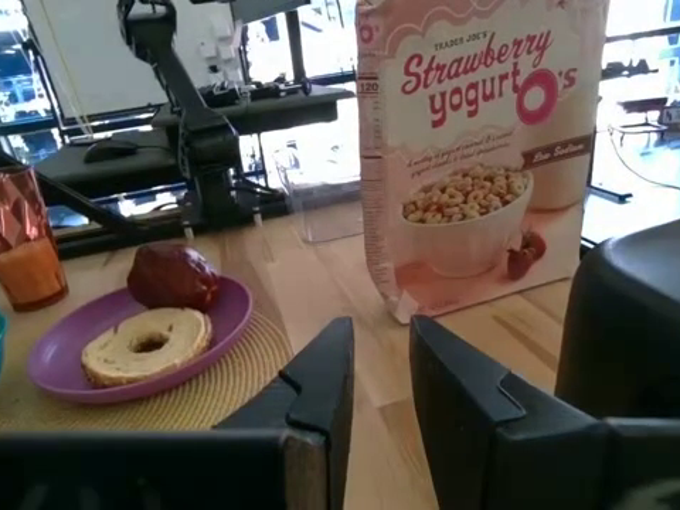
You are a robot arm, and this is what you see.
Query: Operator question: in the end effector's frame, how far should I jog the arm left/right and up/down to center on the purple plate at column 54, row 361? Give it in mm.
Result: 261 mm left, 171 mm down.
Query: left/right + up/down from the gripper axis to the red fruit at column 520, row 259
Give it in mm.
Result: 160 mm right, 99 mm down.
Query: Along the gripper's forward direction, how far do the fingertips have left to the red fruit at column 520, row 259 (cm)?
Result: About 31.1 cm.
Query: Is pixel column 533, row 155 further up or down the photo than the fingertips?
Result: Up.
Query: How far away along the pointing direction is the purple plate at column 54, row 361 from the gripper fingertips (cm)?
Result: About 24.7 cm.
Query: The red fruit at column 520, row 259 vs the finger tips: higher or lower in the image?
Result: Higher.
